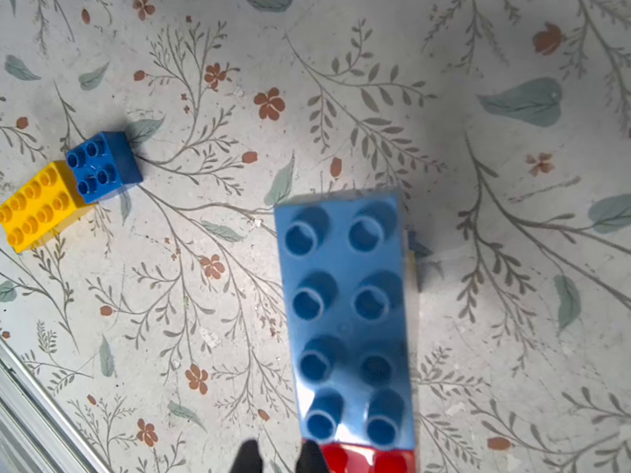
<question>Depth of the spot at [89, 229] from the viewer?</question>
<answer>Approximately 26.9 centimetres.</answer>
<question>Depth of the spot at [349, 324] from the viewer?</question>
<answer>Approximately 10.9 centimetres.</answer>
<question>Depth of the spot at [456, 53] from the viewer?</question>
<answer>Approximately 19.6 centimetres.</answer>
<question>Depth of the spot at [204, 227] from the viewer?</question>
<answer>Approximately 24.7 centimetres.</answer>
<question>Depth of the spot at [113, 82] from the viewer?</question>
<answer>Approximately 24.3 centimetres.</answer>
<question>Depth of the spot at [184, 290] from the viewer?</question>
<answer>Approximately 25.9 centimetres.</answer>
